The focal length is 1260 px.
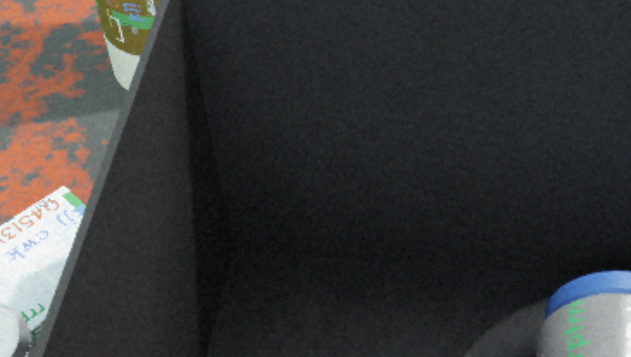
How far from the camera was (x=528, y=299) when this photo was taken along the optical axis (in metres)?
0.749

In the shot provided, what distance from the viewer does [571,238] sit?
2.414ft

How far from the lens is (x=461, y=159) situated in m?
0.701

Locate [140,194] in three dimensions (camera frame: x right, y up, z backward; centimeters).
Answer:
(-8.1, -0.7, -59.2)

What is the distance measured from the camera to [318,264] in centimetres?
78.0

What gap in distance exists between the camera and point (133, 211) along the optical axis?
584mm

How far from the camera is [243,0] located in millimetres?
641

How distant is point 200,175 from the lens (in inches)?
27.61

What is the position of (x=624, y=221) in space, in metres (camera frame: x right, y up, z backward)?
(0.179, -0.025, -0.717)

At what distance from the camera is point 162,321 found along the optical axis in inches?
25.31

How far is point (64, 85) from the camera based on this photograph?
91.3 centimetres
